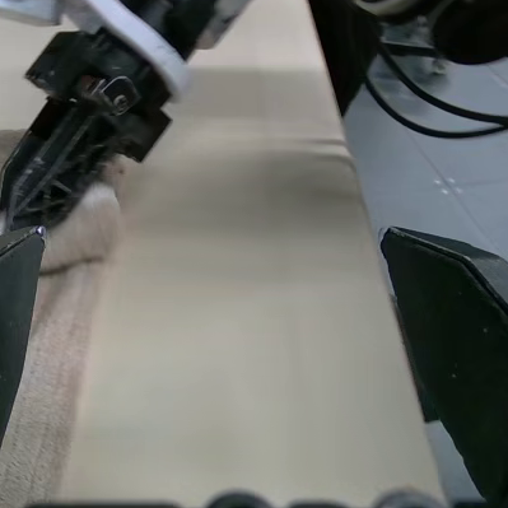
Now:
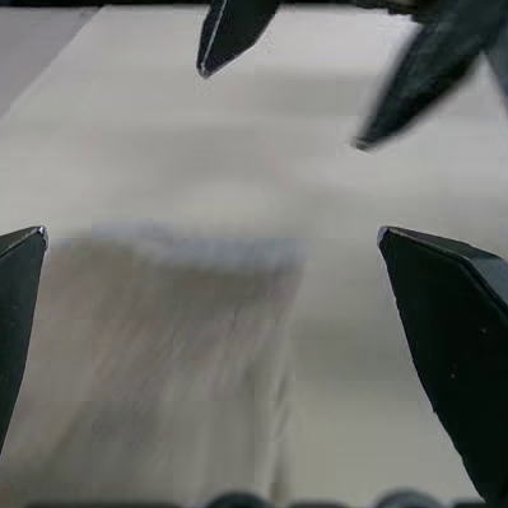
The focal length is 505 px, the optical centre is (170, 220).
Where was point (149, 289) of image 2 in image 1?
hidden
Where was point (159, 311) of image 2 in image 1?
hidden
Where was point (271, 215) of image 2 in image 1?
hidden
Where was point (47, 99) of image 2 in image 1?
out of view
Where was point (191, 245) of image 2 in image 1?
hidden
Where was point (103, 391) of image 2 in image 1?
out of view
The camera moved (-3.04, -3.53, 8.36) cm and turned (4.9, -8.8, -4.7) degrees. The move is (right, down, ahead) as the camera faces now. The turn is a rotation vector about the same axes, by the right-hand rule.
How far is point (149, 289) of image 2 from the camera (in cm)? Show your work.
Same point in image 1: hidden, so can't triangulate
Depth ~ 25.5 cm
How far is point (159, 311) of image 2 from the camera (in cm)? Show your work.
Same point in image 1: hidden, so can't triangulate
Depth ~ 24.4 cm
